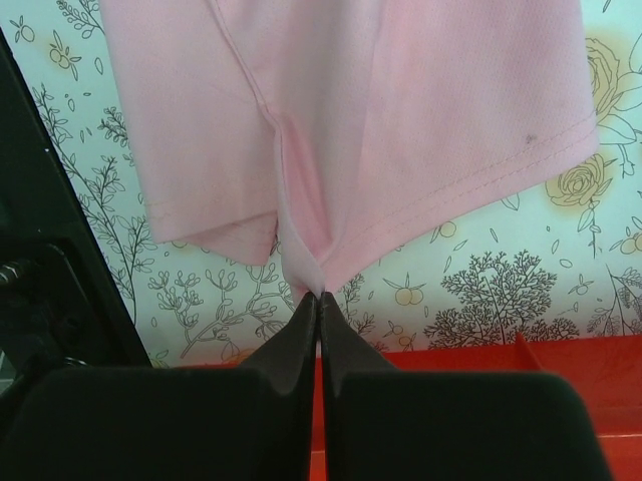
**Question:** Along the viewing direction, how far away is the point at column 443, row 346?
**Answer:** Along the camera's viewing axis, the point at column 443, row 346 is 22.7 cm out.

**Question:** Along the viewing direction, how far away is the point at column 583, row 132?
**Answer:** Along the camera's viewing axis, the point at column 583, row 132 is 16.6 cm out.

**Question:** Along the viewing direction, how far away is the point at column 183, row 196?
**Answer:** Along the camera's viewing axis, the point at column 183, row 196 is 18.2 cm out.

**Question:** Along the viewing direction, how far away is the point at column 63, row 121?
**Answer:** Along the camera's viewing axis, the point at column 63, row 121 is 18.1 cm out.

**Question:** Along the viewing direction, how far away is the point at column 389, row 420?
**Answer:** Along the camera's viewing axis, the point at column 389, row 420 is 3.1 cm out.

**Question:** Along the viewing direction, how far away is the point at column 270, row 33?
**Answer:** Along the camera's viewing axis, the point at column 270, row 33 is 15.8 cm out.

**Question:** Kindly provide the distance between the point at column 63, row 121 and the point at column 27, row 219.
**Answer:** Taking depth into account, the point at column 63, row 121 and the point at column 27, row 219 are 6.1 cm apart.

